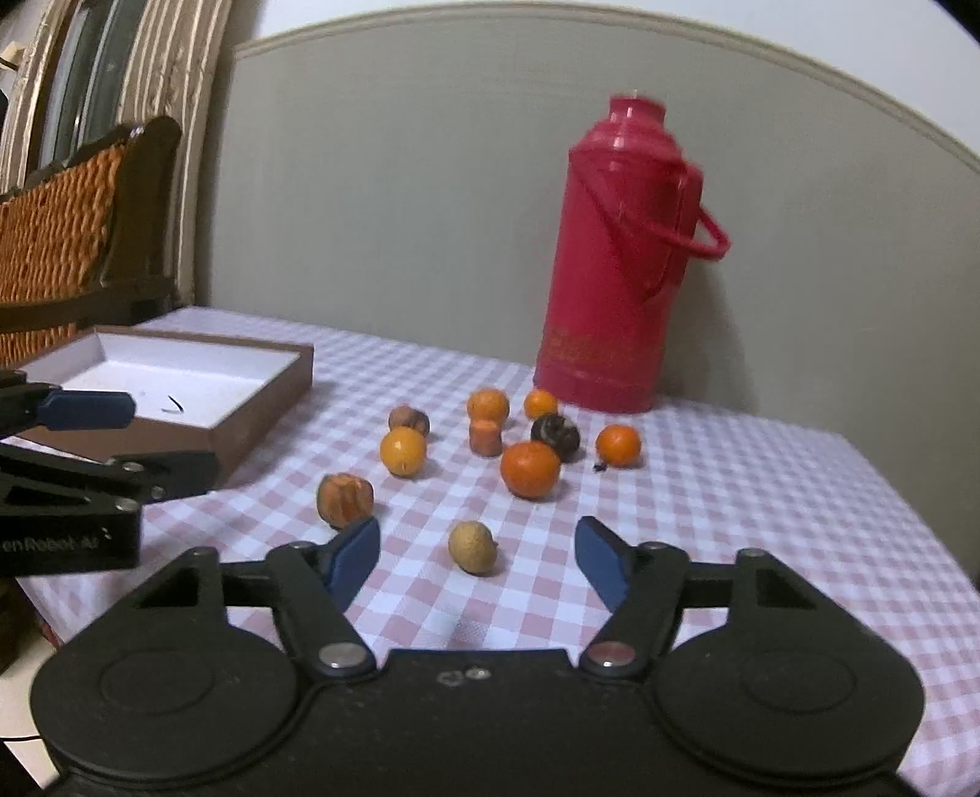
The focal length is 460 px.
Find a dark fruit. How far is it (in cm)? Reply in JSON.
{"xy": [552, 427], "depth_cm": 37.1}
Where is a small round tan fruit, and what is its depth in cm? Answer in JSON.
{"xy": [471, 541], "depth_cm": 22.8}
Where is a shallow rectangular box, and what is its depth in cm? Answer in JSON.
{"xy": [215, 394], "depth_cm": 39.7}
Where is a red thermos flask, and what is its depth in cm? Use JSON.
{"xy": [631, 214], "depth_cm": 36.5}
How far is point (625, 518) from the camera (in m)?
0.302
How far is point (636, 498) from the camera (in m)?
0.329
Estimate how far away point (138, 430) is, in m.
0.245
